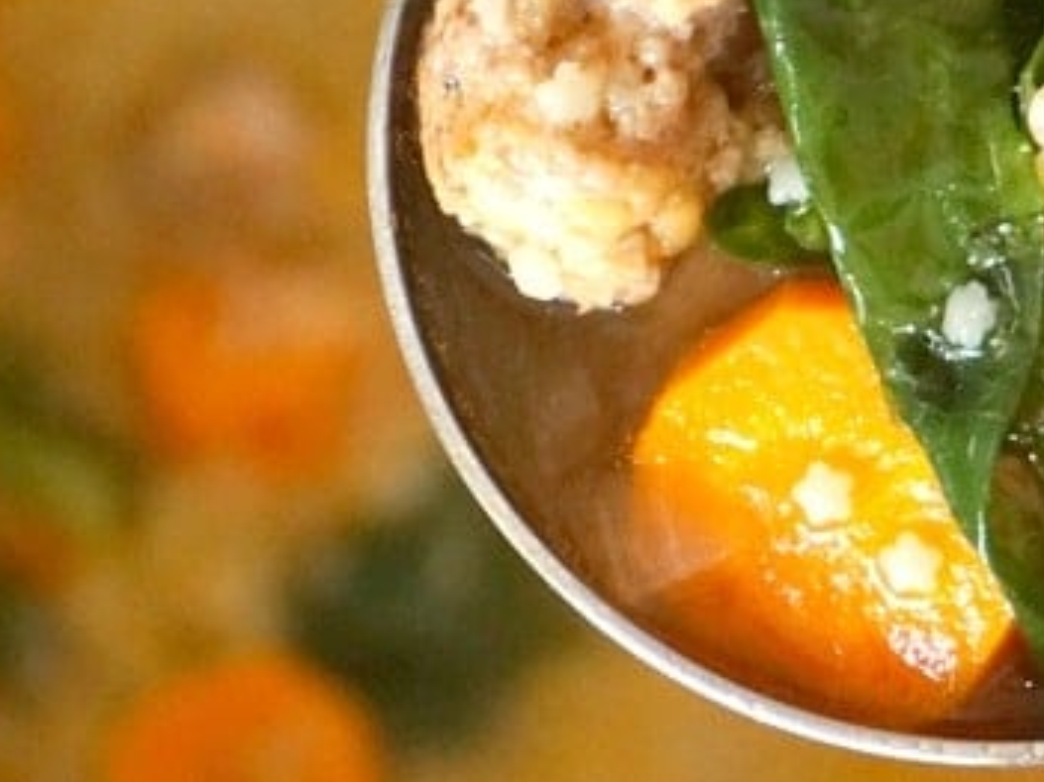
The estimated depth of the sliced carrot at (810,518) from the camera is 28 cm.
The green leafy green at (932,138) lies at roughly 26 cm from the camera.
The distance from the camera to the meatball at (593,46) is 26 cm.
